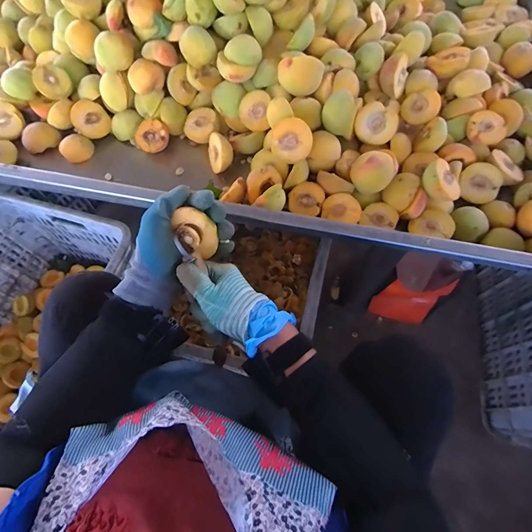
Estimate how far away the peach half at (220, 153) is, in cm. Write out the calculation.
Endpoints: (215, 131), (220, 173)
True span ≈ 7.0 cm
Apparent span = sqrt((220 - 215)^2 + (173 - 131)^2) = 42 px
Focal length ≈ 320 px
Depth = focal length * true span / apparent span = 320 * 7.0 / 42 = 53.3 cm
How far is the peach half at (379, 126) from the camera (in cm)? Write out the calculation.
Endpoints: (354, 123), (399, 123)
True span ≈ 7.1 cm
Apparent span = 399 - 354 = 45 px
Depth = focal length * true span / apparent span = 320 * 7.1 / 45 = 50.5 cm
